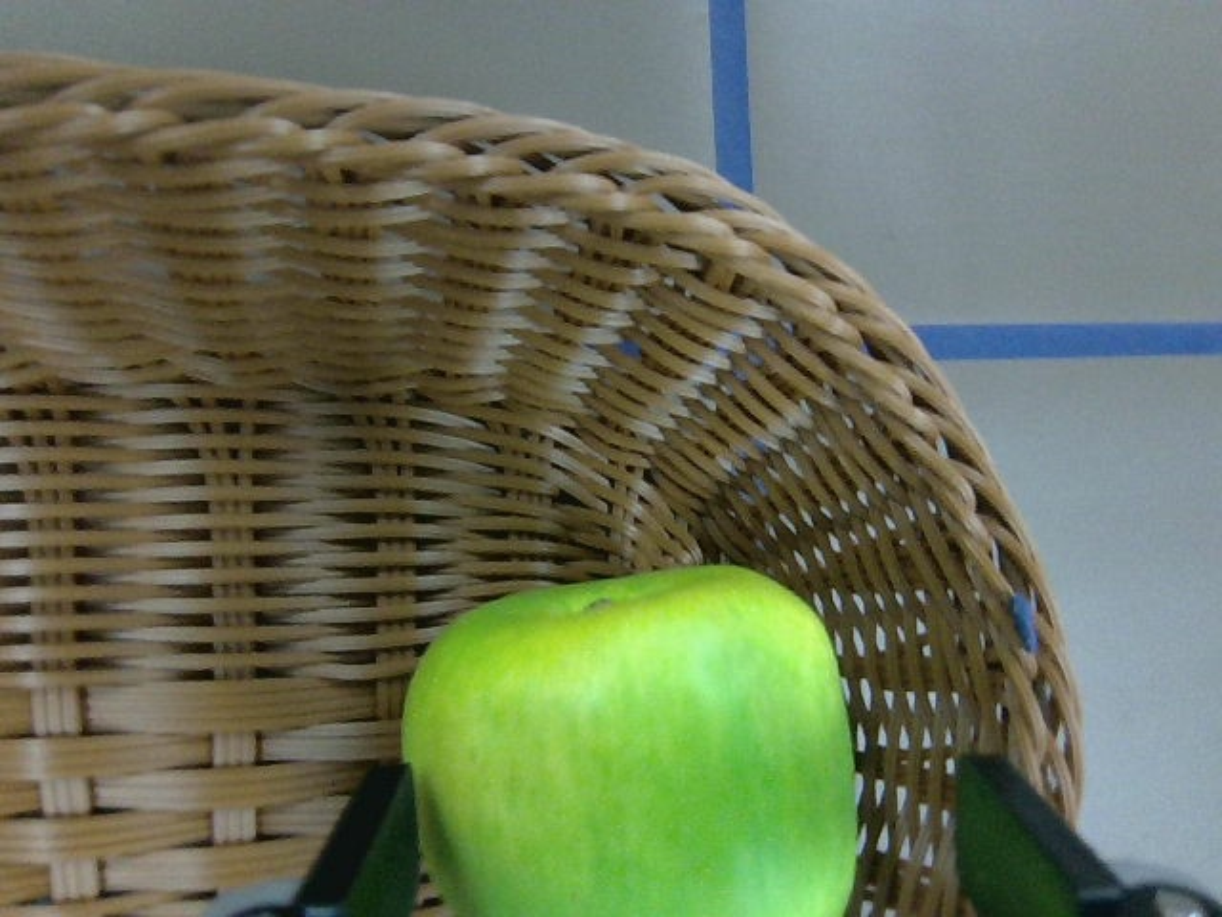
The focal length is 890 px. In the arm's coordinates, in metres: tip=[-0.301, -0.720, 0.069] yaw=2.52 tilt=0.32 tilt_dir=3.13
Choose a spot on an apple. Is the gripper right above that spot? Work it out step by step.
Apple: pixel (631, 744)
Going straight down, the gripper lands at: (680, 778)
Offset right in the image ~ -0.011 m
Offset up in the image ~ 0.009 m
Image right, in the arm's axes = (cos(yaw), sin(yaw)) = (cos(2.52), sin(2.52)) = (-0.813, 0.582)
Image up, in the arm's axes = (-sin(yaw), cos(yaw)) = (-0.582, -0.813)
Move = offset right * image right + offset up * image up = -0.011 * (-0.813, 0.582) + 0.009 * (-0.582, -0.813) = (0.004, -0.014) m
New position = tip + move = (-0.301, -0.720) + (0.004, -0.014) = (-0.297, -0.734) m
Distance to move = sqrt(0.004**2 + (-0.014)**2) = 0.015 m
Lined up (within 0.02 m)? 0.015 < 0.02, so yes
